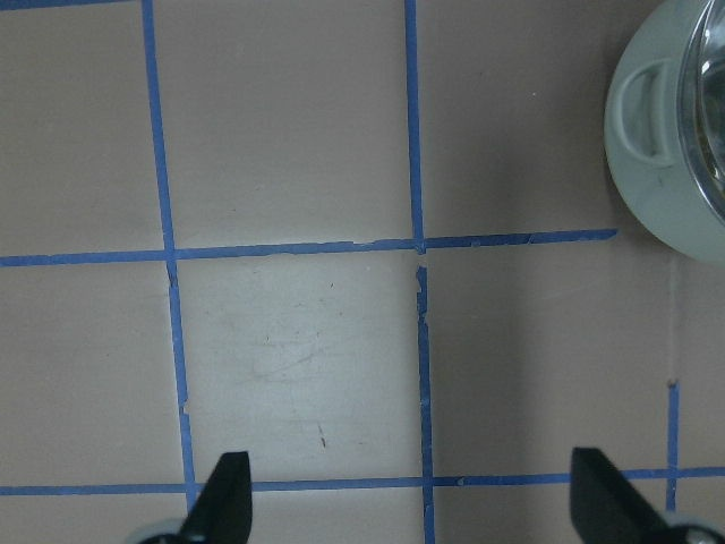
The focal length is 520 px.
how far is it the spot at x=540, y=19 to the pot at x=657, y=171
17.7 centimetres
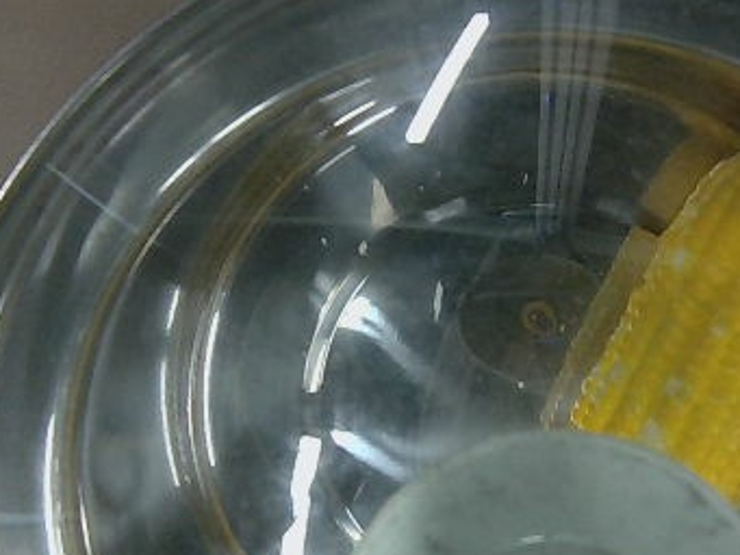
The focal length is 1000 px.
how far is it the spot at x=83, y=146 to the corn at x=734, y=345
14.3 centimetres
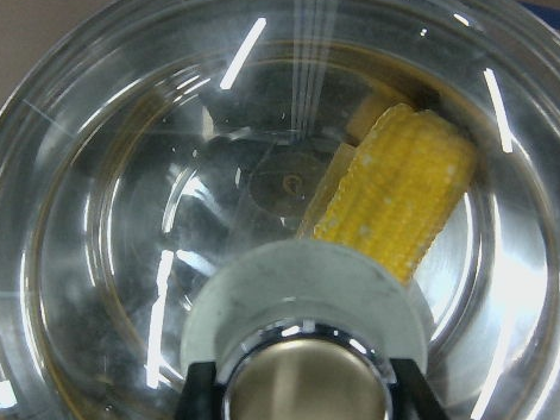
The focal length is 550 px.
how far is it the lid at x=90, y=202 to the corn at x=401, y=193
13.3 centimetres
